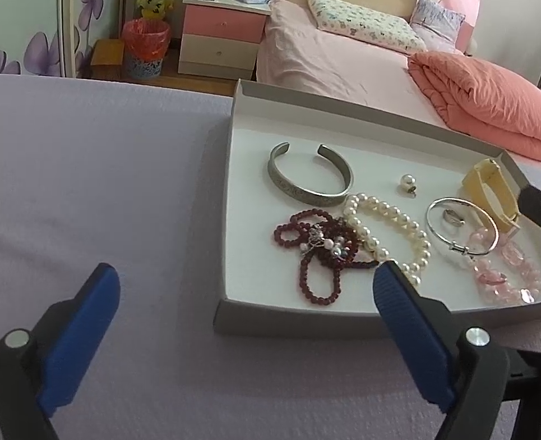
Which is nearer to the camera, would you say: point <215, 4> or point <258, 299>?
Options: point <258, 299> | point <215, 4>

point <258, 299>

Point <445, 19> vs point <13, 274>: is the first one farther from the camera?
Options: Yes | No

Yes

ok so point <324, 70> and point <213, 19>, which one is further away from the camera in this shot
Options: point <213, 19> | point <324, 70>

point <213, 19>

